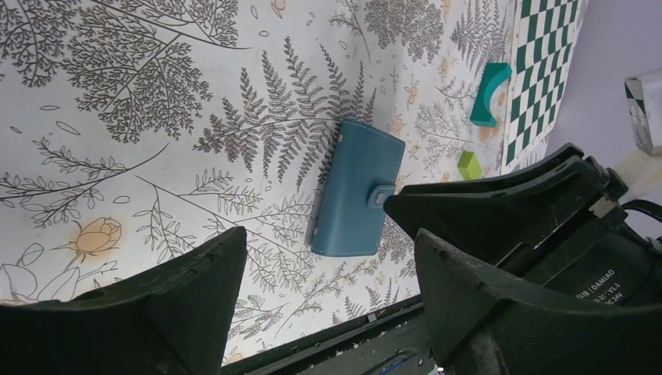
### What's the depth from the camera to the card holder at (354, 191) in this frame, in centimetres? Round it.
26 centimetres

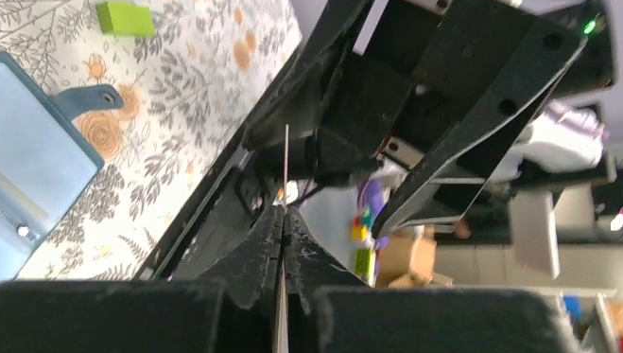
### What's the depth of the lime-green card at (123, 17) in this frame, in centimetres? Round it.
33 centimetres

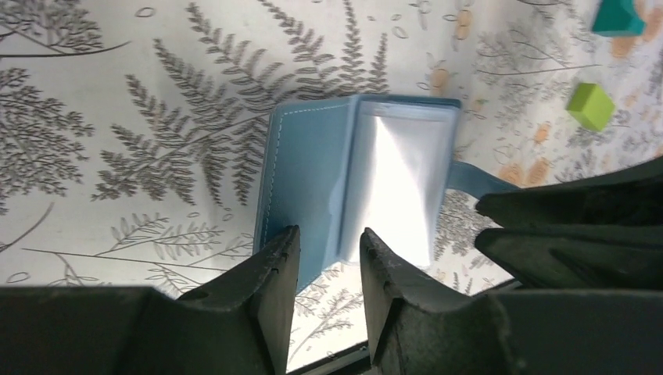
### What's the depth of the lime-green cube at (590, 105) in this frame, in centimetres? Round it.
28 centimetres

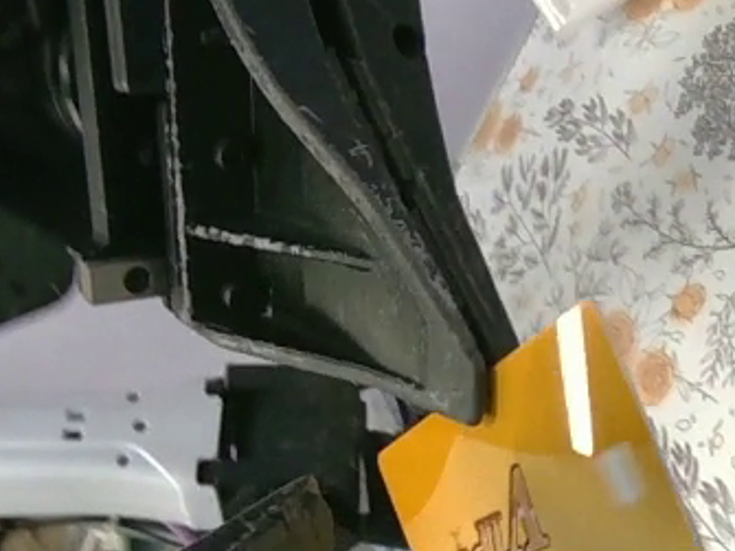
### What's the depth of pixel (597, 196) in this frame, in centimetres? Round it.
52 centimetres

